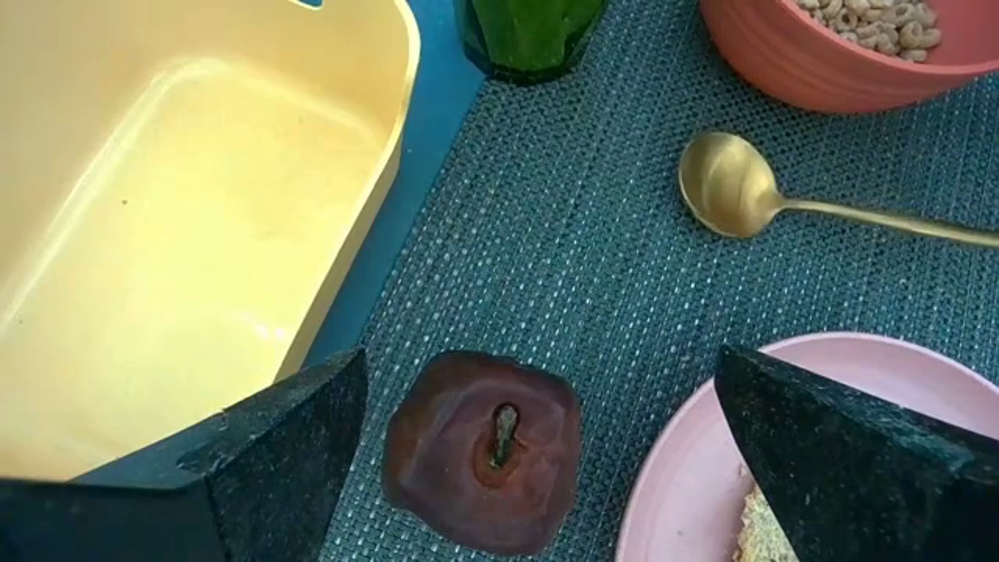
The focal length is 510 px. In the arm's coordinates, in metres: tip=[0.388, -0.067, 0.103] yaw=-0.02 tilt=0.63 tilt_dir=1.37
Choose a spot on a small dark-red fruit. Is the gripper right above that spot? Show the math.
Small dark-red fruit: pixel (486, 450)
Going straight down, the gripper lands at: (522, 385)
Error right in the image ≈ -0.011 m
Error up in the image ≈ -0.017 m
Image right, in the arm's axes = (cos(yaw), sin(yaw)) = (cos(-0.02), sin(-0.02)) = (1.000, -0.020)
Image up, in the arm's axes = (-sin(yaw), cos(yaw)) = (0.020, 1.000)
Move = error right · image right + error up · image up = -0.011 · (1.000, -0.020) + (-0.017) · (0.020, 1.000) = (-0.011, -0.017) m
Goal = tip + move = (0.388, -0.067) + (-0.011, -0.017) = (0.377, -0.084) m
Distance to move = √((-0.011)² + (-0.017)²) = 0.02025 m
Lined up (within 0.02 m)? 0.02025 ≥ 0.02, so no
